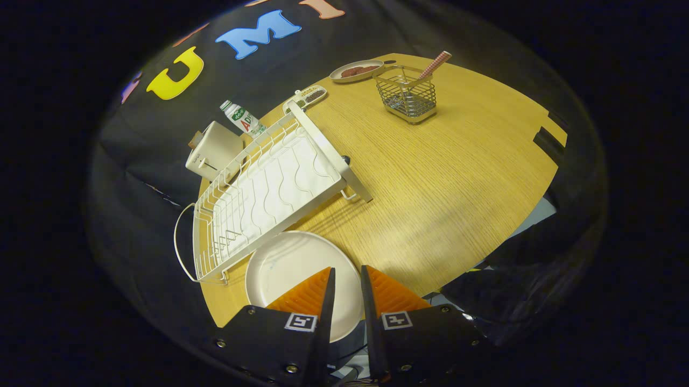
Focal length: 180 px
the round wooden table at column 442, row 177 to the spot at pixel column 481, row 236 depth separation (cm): 4.9
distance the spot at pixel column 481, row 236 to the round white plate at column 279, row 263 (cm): 26.4
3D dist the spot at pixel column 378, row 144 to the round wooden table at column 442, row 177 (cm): 11.8
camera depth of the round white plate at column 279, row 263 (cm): 22.9
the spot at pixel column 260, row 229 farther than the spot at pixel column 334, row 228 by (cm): 5.2
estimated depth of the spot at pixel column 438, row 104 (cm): 24.3
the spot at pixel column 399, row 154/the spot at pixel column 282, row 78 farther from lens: spot at pixel column 282, row 78
